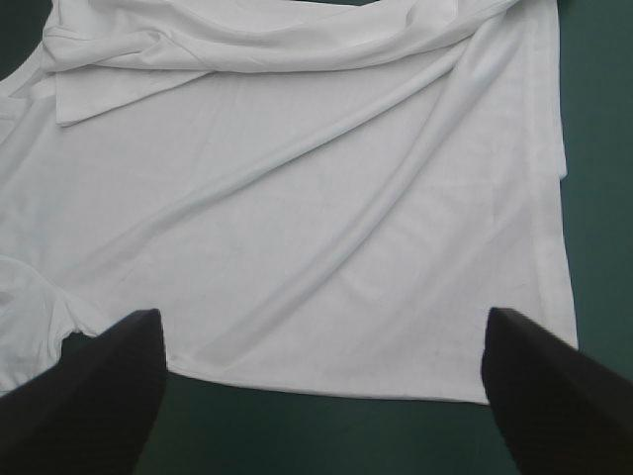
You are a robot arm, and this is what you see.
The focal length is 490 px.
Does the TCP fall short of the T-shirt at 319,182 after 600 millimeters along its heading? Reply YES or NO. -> NO.
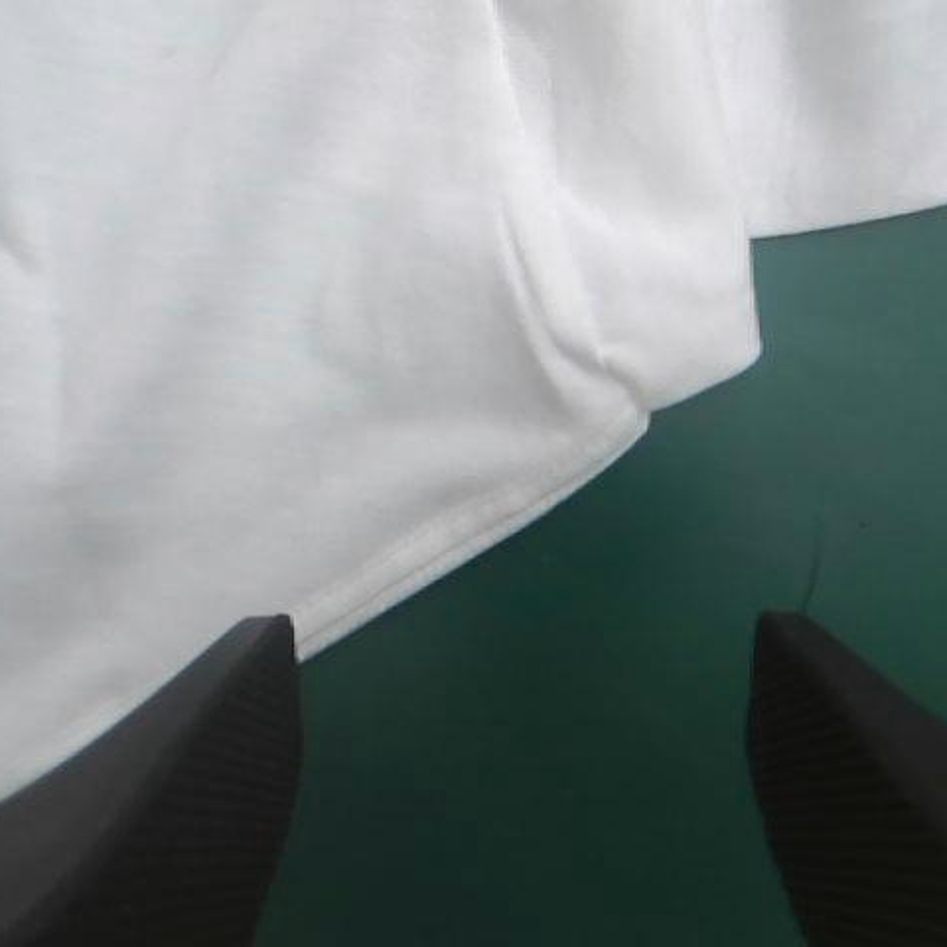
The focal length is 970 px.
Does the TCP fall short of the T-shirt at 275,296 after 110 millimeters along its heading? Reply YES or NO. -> NO.
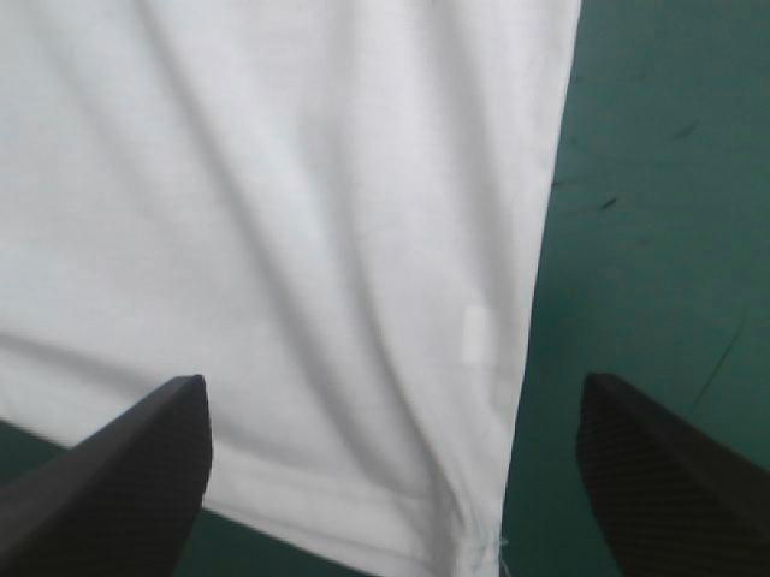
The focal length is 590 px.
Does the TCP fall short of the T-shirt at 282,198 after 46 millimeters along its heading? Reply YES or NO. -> YES.
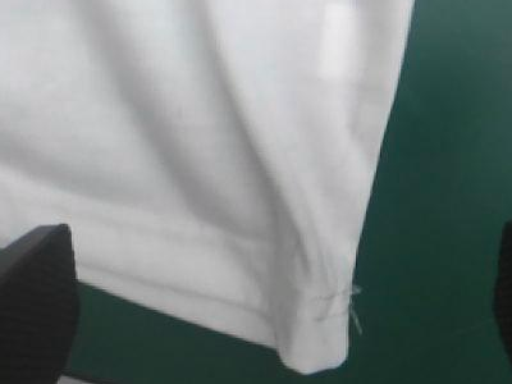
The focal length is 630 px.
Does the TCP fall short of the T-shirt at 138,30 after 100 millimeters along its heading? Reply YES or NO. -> NO.
